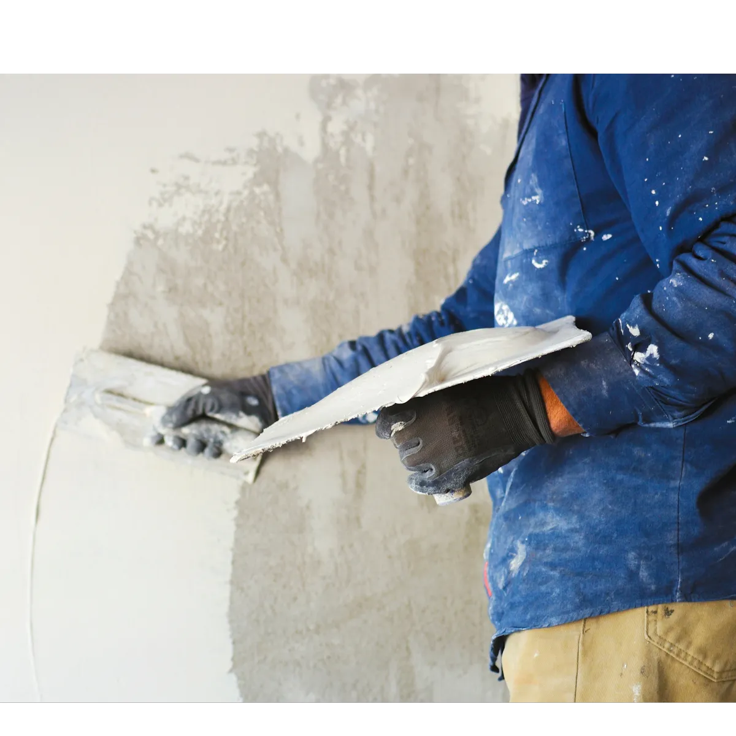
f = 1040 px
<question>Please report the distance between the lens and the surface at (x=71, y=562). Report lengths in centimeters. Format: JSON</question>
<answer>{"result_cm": 139.2}</answer>
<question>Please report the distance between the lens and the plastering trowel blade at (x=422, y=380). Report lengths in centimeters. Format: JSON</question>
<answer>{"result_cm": 93.0}</answer>
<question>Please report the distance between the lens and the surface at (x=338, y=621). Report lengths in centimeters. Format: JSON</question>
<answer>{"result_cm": 147.3}</answer>
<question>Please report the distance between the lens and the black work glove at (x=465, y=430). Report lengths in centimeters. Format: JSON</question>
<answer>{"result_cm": 100.6}</answer>
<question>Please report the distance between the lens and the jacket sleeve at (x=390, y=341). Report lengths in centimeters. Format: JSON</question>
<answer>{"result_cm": 138.4}</answer>
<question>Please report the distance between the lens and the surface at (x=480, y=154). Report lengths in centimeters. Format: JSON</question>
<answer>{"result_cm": 160.9}</answer>
